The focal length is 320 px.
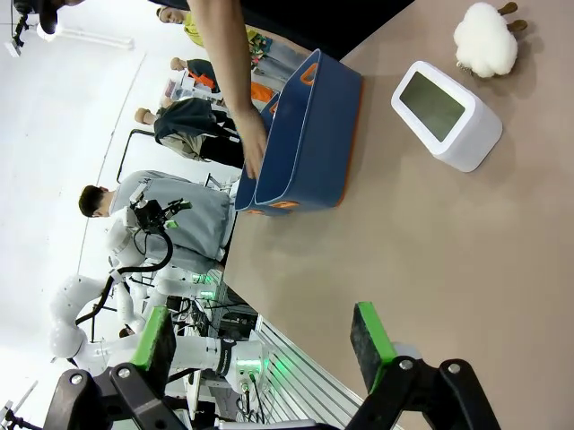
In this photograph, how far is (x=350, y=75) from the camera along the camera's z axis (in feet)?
1.71

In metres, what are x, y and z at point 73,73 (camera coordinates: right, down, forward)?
(-3.193, -2.220, 3.745)

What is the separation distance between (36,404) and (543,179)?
4.12m

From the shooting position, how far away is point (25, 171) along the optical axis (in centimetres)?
360.7

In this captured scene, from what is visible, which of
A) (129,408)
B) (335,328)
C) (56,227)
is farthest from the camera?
(56,227)

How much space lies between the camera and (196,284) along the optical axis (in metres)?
2.21

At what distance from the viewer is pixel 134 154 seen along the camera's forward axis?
173.70 inches

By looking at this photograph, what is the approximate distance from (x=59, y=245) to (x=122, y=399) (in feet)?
16.76

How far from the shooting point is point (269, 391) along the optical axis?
0.94 meters

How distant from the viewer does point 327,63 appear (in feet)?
1.63

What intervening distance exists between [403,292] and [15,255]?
5342 millimetres

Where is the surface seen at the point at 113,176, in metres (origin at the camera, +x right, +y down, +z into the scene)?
(-2.569, -0.655, 4.292)

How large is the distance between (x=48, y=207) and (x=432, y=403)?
16.903ft

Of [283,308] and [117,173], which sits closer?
[283,308]

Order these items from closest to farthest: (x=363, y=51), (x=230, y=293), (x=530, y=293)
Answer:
(x=530, y=293), (x=363, y=51), (x=230, y=293)

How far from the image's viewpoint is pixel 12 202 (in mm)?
3539

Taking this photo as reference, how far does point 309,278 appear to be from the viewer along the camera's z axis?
55.7 cm

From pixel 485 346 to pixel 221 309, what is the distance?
210.1 centimetres

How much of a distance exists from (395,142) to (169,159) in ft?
15.55

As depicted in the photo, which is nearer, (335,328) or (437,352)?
(437,352)

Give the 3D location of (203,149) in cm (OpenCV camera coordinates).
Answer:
(-76.2, -65.2, 281.9)

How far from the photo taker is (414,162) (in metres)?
0.37

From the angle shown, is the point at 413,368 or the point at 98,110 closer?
the point at 413,368
